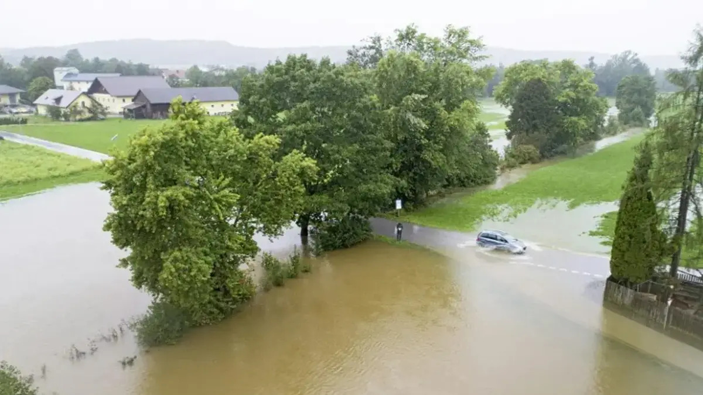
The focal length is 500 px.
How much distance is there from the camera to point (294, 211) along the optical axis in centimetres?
2127

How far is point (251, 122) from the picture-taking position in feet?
80.6

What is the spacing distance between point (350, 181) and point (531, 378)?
12960 mm

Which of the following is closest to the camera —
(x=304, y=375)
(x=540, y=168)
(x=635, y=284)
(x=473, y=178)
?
(x=304, y=375)

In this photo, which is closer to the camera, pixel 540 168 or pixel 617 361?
pixel 617 361

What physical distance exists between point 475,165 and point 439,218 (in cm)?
757

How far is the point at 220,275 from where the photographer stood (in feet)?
60.6

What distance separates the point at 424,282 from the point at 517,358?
6399 millimetres

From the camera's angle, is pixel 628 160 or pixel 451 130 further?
pixel 628 160

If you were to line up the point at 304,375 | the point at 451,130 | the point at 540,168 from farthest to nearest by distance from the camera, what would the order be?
the point at 540,168 > the point at 451,130 > the point at 304,375

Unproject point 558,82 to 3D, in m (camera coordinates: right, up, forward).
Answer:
(22.36, 12.43, 53.69)

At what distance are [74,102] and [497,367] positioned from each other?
258 ft

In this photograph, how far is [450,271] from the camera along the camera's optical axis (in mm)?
23141

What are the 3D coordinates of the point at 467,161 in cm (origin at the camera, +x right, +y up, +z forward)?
(785, 245, 3347)

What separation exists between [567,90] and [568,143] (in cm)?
556

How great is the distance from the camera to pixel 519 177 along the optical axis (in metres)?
42.8

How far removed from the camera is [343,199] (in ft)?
80.7

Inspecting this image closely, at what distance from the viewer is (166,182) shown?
53.4 ft

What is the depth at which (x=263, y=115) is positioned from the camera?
2430 centimetres

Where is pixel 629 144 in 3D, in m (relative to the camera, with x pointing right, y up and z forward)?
(33.07, 6.34, 59.00)

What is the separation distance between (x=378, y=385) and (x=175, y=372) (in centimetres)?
648

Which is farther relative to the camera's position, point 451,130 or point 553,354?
point 451,130

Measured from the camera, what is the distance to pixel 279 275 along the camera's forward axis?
21859 millimetres
